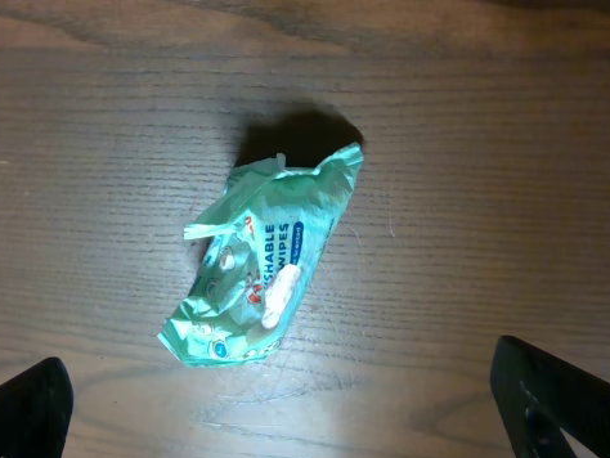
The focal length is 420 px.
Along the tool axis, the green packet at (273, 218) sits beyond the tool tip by 2.8in.
